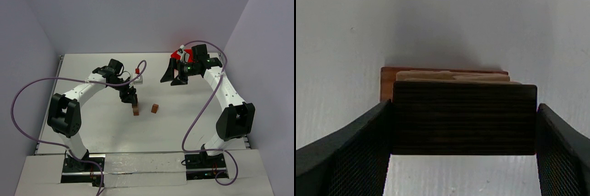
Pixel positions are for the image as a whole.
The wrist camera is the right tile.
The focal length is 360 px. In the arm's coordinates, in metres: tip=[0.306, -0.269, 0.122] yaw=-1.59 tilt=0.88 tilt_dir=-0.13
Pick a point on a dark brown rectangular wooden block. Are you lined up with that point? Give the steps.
Dark brown rectangular wooden block: at (464, 117)
Spot straight below the gripper: (463, 110)
Offset right in the picture: about 0.000 m
Offset up in the picture: about -0.002 m
Picture right, in the arm's axes = (cos(yaw), sin(yaw)) = (cos(-1.59), sin(-1.59)) = (-0.019, -1.000)
Picture up, in the arm's axes = (-sin(yaw), cos(yaw)) = (1.000, -0.019)
Move = offset right * picture right + offset up * picture up = 0.000 * (-0.019, -1.000) + (-0.002) * (1.000, -0.019) = (-0.002, 0.000) m
Target = tip + move = (0.306, -0.269) + (-0.002, 0.000) = (0.304, -0.269) m
Distance to move = sqrt((-0.002)^2 + 0.000^2) = 0.002 m
Lined up (within 0.02 m)? 0.002 < 0.02, so yes
